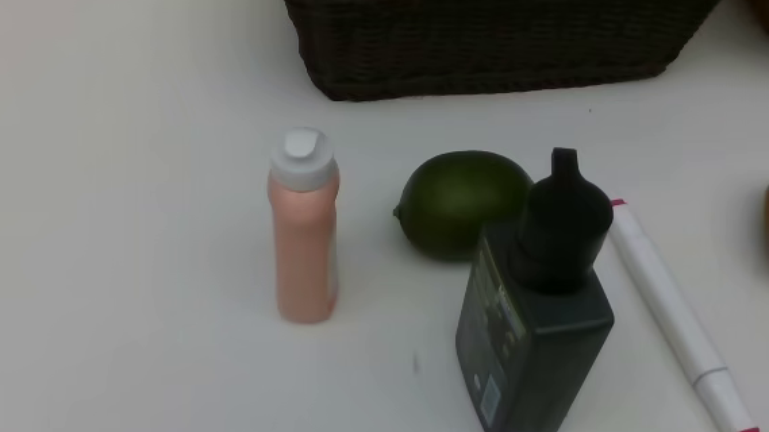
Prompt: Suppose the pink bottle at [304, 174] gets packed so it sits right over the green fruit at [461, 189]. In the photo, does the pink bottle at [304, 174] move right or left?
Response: right

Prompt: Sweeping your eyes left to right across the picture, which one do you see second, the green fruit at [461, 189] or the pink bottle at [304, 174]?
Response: the green fruit

